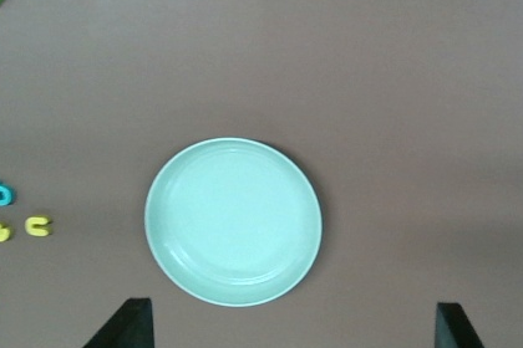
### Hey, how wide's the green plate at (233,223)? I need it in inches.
approximately 8 inches

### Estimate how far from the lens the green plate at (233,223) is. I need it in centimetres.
approximately 56 centimetres

